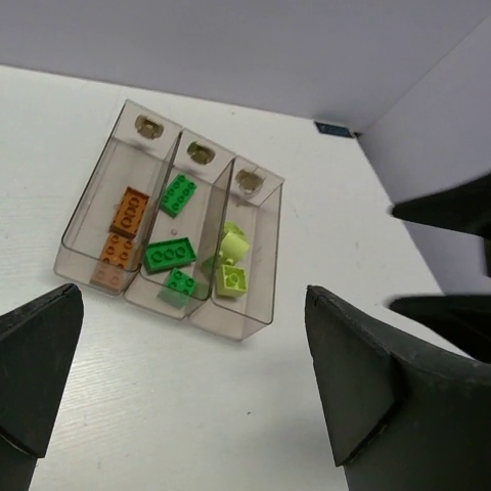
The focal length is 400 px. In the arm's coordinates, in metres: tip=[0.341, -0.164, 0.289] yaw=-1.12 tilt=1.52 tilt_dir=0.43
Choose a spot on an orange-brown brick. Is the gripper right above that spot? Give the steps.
Orange-brown brick: pixel (126, 224)
Spot straight below the gripper: (57, 431)
Gap right in the image ≈ 0.026 m
Gap up in the image ≈ 0.225 m
Image right, in the arm's axes = (cos(yaw), sin(yaw)) = (cos(-1.12), sin(-1.12)) = (0.436, -0.900)
Image up, in the arm's axes = (-sin(yaw), cos(yaw)) = (0.900, 0.436)
Move = gap right · image right + gap up · image up = 0.026 · (0.436, -0.900) + 0.225 · (0.900, 0.436) = (0.214, 0.075) m
Target = tip + move = (0.341, -0.164) + (0.214, 0.075) = (0.555, -0.089) m
Distance to move = √(0.214² + 0.075²) = 0.227 m
Lined up (within 0.02 m)? 0.227 ≥ 0.02, so no
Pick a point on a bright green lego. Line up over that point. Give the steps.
Bright green lego: pixel (180, 189)
Spot straight below the gripper: (57, 431)
Gap right in the image ≈ 0.089 m
Gap up in the image ≈ 0.305 m
Image right, in the arm's axes = (cos(yaw), sin(yaw)) = (cos(-1.12), sin(-1.12)) = (0.436, -0.900)
Image up, in the arm's axes = (-sin(yaw), cos(yaw)) = (0.900, 0.436)
Move = gap right · image right + gap up · image up = 0.089 · (0.436, -0.900) + 0.305 · (0.900, 0.436) = (0.313, 0.053) m
Target = tip + move = (0.341, -0.164) + (0.313, 0.053) = (0.654, -0.111) m
Distance to move = √(0.313² + 0.053²) = 0.317 m
Lined up to begin with (within 0.02 m)? 0.317 ≥ 0.02, so no
